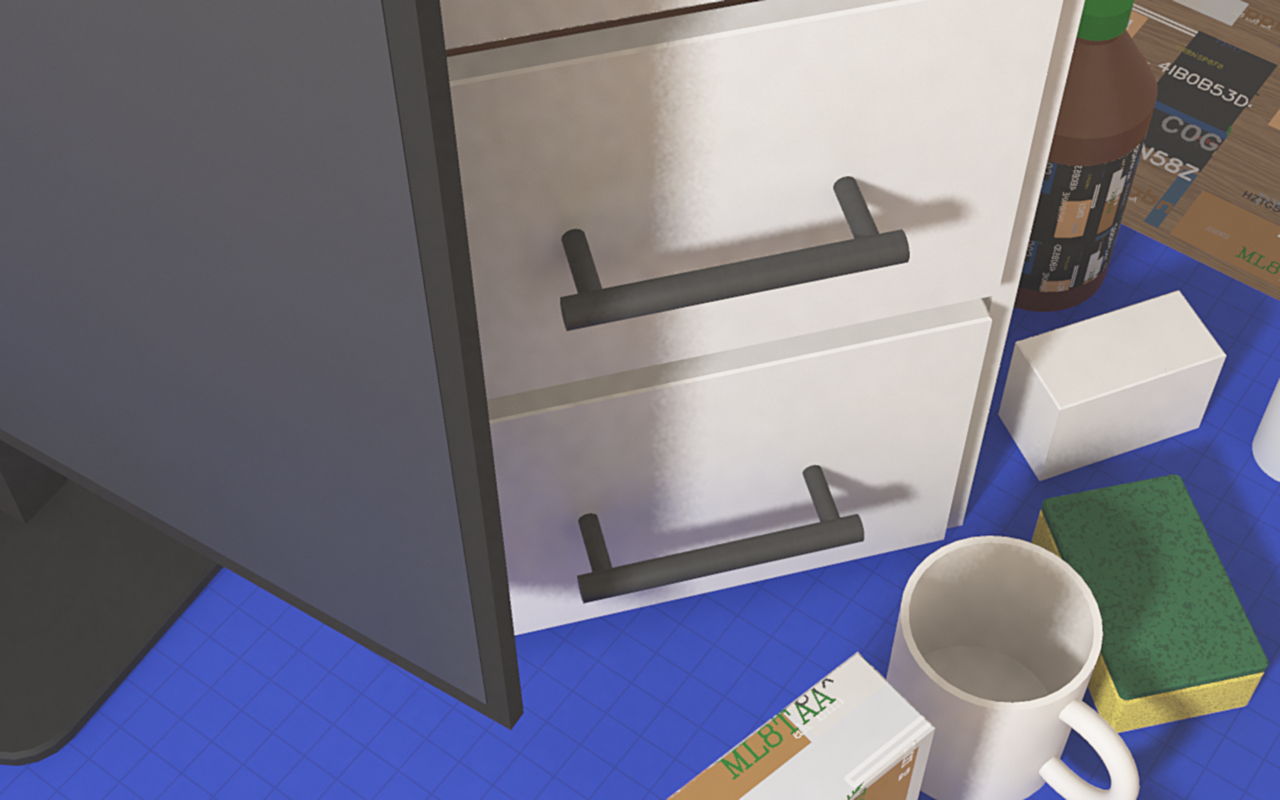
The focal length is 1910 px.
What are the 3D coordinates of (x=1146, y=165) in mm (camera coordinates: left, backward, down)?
(-521, -1967, -241)

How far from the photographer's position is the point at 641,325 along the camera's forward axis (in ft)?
2.139

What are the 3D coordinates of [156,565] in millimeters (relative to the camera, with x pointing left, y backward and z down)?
(206, -816, 71)

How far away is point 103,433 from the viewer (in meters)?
0.673

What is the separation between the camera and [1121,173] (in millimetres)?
843

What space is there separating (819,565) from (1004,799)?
0.124m

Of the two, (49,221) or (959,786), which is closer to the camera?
(49,221)

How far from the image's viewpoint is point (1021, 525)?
2.747 feet

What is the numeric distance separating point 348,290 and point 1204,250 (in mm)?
1538

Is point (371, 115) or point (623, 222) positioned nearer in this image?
point (371, 115)

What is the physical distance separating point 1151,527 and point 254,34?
0.485m

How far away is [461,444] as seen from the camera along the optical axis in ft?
1.739

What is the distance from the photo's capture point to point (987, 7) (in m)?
0.573

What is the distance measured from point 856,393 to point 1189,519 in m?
0.176

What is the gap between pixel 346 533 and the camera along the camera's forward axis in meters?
0.617

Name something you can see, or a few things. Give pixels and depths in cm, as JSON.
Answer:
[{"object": "box", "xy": [1109, 384], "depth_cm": 81.5}]

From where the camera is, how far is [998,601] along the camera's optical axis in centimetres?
76.6

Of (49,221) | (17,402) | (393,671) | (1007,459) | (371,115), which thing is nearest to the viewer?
(371,115)
